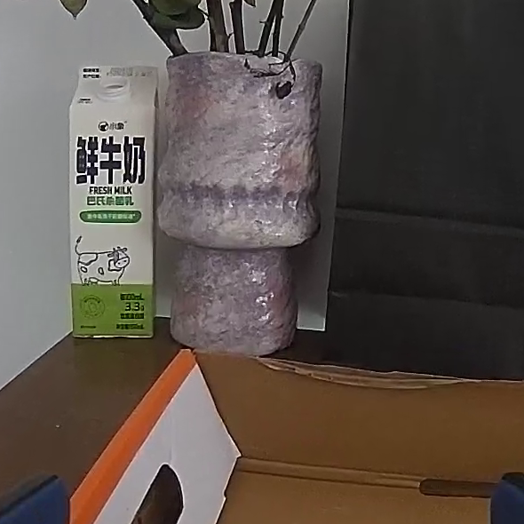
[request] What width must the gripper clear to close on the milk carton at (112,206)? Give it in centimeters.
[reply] 7.2
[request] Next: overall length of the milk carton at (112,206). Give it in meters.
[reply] 0.234
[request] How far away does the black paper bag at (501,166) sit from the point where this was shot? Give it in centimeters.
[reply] 47.3
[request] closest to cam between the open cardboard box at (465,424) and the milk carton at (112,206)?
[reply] open cardboard box
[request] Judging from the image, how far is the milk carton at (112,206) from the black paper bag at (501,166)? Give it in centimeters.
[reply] 31.3
